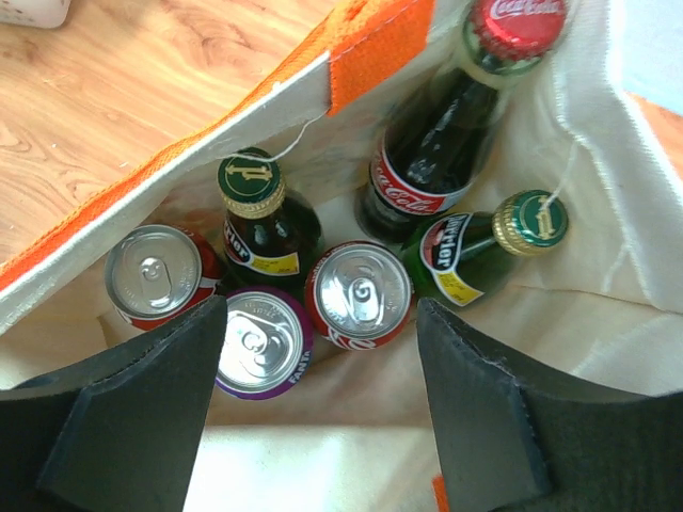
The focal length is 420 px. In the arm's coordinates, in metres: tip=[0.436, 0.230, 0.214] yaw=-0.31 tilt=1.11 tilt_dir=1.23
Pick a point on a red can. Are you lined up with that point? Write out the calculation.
Red can: at (359, 293)
Going straight down, the gripper lands at: (319, 324)
Error right in the picture ≈ 0.021 m
Error up in the picture ≈ 0.016 m
Picture right, in the arm's axes = (cos(yaw), sin(yaw)) = (cos(-0.31), sin(-0.31)) = (0.952, -0.305)
Picture up, in the arm's axes = (-sin(yaw), cos(yaw)) = (0.305, 0.952)
Move = error right × picture right + error up × picture up = 0.021 × (0.952, -0.305) + 0.016 × (0.305, 0.952) = (0.025, 0.009) m
Target = tip + move = (0.436, 0.230) + (0.025, 0.009) = (0.461, 0.239) m
Length of the move = √(0.025² + 0.009²) = 0.027 m
Lined up (within 0.02 m)? 0.027 ≥ 0.02, so no
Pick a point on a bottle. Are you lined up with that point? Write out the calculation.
Bottle: at (427, 161)
Going straight down, the gripper lands at: (319, 324)
Error right in the picture ≈ 0.051 m
Error up in the picture ≈ 0.075 m
Picture right, in the arm's axes = (cos(yaw), sin(yaw)) = (cos(-0.31), sin(-0.31)) = (0.952, -0.305)
Picture up, in the arm's axes = (-sin(yaw), cos(yaw)) = (0.305, 0.952)
Move = error right × picture right + error up × picture up = 0.051 × (0.952, -0.305) + 0.075 × (0.305, 0.952) = (0.071, 0.056) m
Target = tip + move = (0.436, 0.230) + (0.071, 0.056) = (0.507, 0.286) m
Length of the move = √(0.071² + 0.056²) = 0.090 m
Lined up (within 0.02 m)? 0.090 ≥ 0.02, so no
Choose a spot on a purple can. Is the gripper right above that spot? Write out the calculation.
Purple can: at (261, 341)
Going straight down, the gripper lands at: (319, 324)
Error right in the picture ≈ -0.031 m
Error up in the picture ≈ -0.010 m
Picture right, in the arm's axes = (cos(yaw), sin(yaw)) = (cos(-0.31), sin(-0.31)) = (0.952, -0.305)
Picture up, in the arm's axes = (-sin(yaw), cos(yaw)) = (0.305, 0.952)
Move = error right × picture right + error up × picture up = -0.031 × (0.952, -0.305) + (-0.010) × (0.305, 0.952) = (-0.033, 0.000) m
Target = tip + move = (0.436, 0.230) + (-0.033, 0.000) = (0.403, 0.230) m
Length of the move = √((-0.033)² + 0.000²) = 0.033 m
Lined up (within 0.02 m)? 0.033 ≥ 0.02, so no
